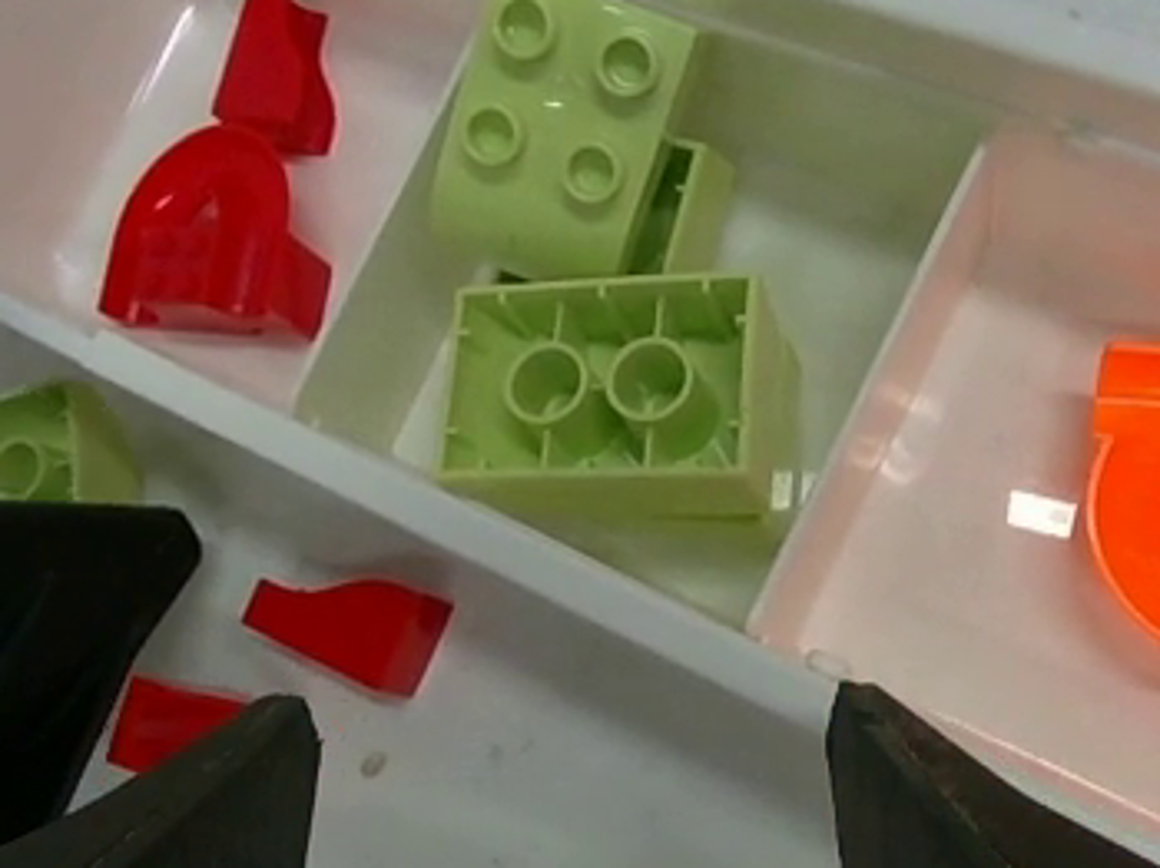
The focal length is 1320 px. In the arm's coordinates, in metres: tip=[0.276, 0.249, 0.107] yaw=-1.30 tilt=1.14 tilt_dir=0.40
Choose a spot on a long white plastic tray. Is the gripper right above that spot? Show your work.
Long white plastic tray: pixel (989, 190)
Going straight down, the gripper lands at: (726, 774)
Error right in the image ≈ 0.051 m
Error up in the image ≈ 0.086 m
Image right, in the arm's axes = (cos(yaw), sin(yaw)) = (cos(-1.30), sin(-1.30)) = (0.267, -0.964)
Image up, in the arm's axes = (-sin(yaw), cos(yaw)) = (0.964, 0.267)
Move = error right · image right + error up · image up = 0.051 · (0.267, -0.964) + 0.086 · (0.964, 0.267) = (0.097, -0.026) m
Target = tip + move = (0.276, 0.249) + (0.097, -0.026) = (0.373, 0.223) m
Length of the move = √(0.097² + (-0.026)²) = 0.100 m
Lined up (within 0.02 m)? 0.100 ≥ 0.02, so no
